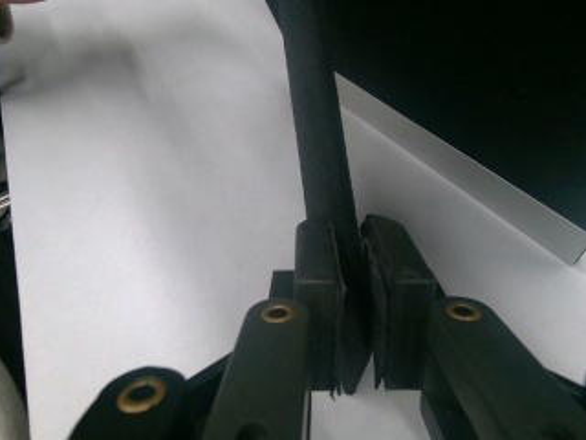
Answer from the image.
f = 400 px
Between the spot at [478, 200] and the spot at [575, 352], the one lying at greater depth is the spot at [478, 200].
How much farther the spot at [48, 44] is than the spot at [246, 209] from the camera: 115 mm.
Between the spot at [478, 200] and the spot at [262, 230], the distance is 88 mm.
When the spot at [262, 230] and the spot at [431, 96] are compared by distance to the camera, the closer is the spot at [431, 96].
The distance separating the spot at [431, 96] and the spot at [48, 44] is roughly 282 mm.
